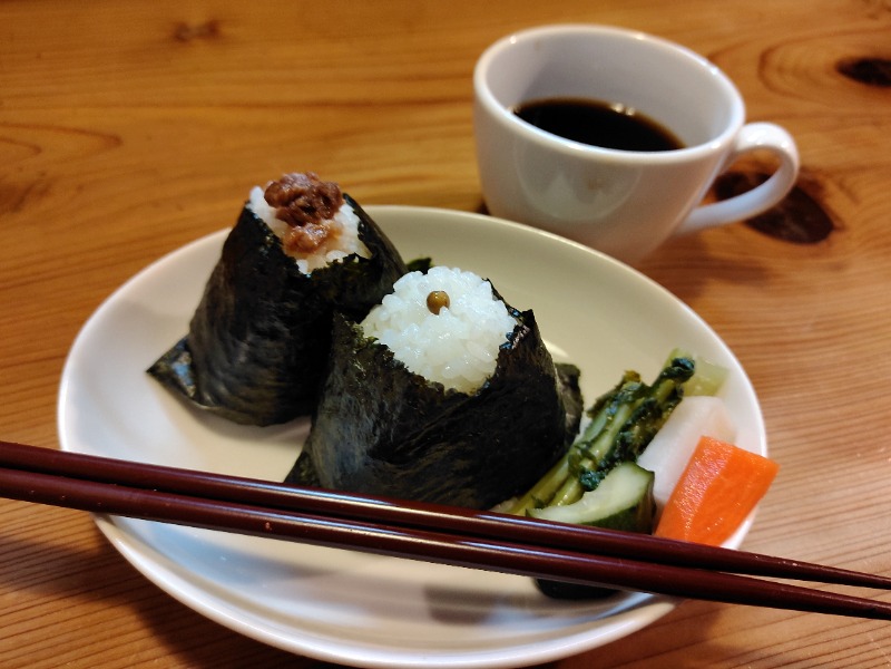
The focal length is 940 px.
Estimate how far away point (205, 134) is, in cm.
35.8
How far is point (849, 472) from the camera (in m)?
0.270
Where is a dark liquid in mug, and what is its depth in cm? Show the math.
Position in the image: (598, 125)
Edges: (516, 107), (683, 145)
Apparent size = sqrt((683 - 516)^2 + (145 - 107)^2) = 171 px
Actual size: about 6.0 cm
Depth = focal length * actual size / apparent size = 940 * 6.0 / 171 = 33.0 cm
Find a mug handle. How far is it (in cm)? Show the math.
Position in the image: (757, 193)
Edges: (685, 233), (790, 135)
Apparent size = sqrt((790 - 685)^2 + (233 - 135)^2) = 144 px
Actual size: about 4.8 cm
Depth = focal length * actual size / apparent size = 940 * 4.8 / 144 = 31.3 cm
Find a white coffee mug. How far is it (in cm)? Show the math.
Position in the image: (616, 176)
Edges: (476, 109), (794, 176)
Apparent size = sqrt((794 - 476)^2 + (176 - 109)^2) = 325 px
Actual size: about 10.6 cm
Depth = focal length * actual size / apparent size = 940 * 10.6 / 325 = 30.7 cm
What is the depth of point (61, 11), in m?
0.399
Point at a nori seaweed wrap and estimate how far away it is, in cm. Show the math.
Position in the image: (438, 424)
Edges: (311, 433), (580, 413)
Apparent size = sqrt((580 - 311)^2 + (433 - 413)^2) = 270 px
Actual size: about 6.8 cm
Depth = focal length * actual size / apparent size = 940 * 6.8 / 270 = 23.7 cm
